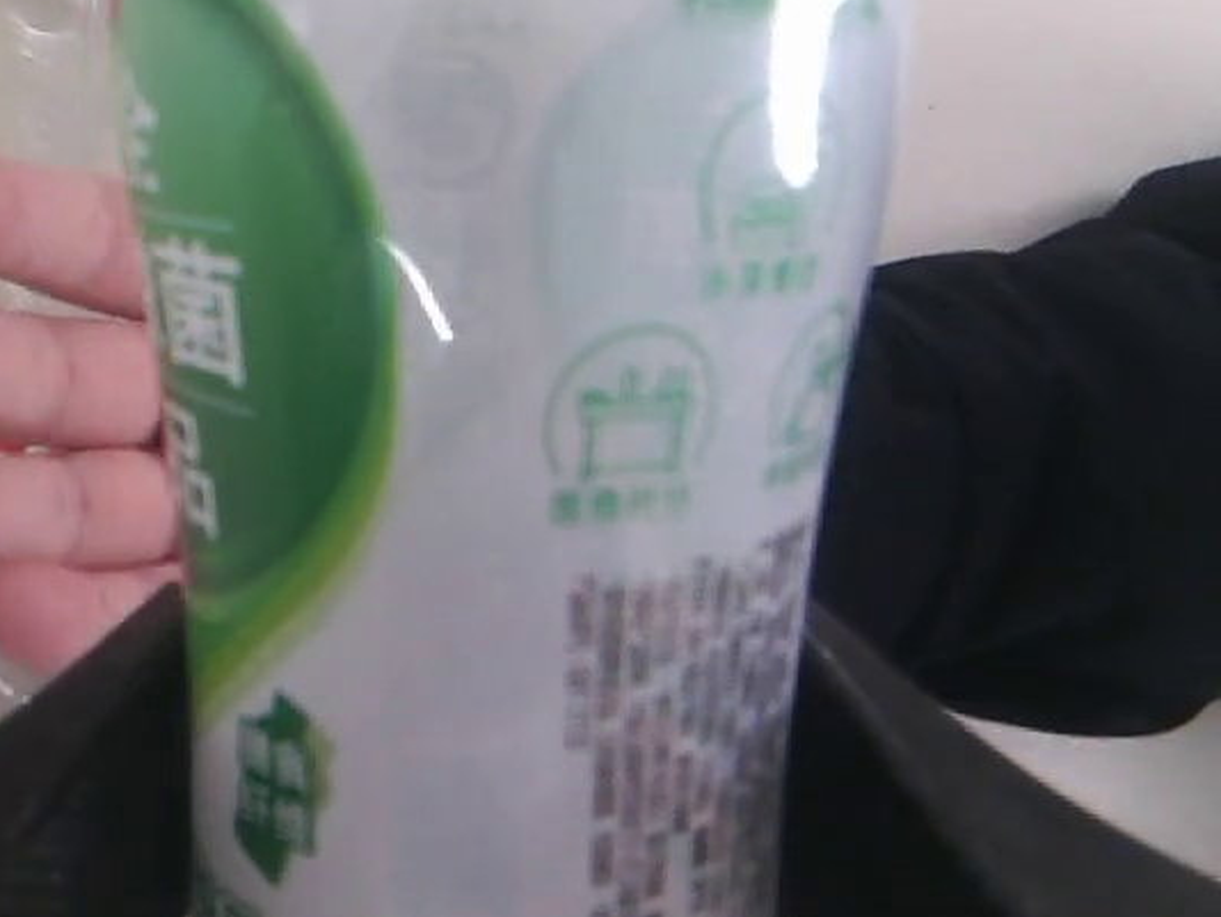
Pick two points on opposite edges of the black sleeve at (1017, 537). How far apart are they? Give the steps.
Actual size ≈ 13.3 cm
Edges: (1017, 252), (1017, 721)
Size in pixels = 721 - 252 = 469 px
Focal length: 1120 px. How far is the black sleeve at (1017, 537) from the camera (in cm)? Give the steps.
Distance = focal length * actual size / size in pixels = 1120 * 13.3 / 469 = 31.8 cm
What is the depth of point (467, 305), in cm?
7.1
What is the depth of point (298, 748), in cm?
7.9
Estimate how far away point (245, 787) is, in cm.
8.2
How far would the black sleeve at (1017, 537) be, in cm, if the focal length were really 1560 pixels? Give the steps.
Distance = focal length * actual size / size in pixels = 1560 * 13.3 / 469 = 44.2 cm
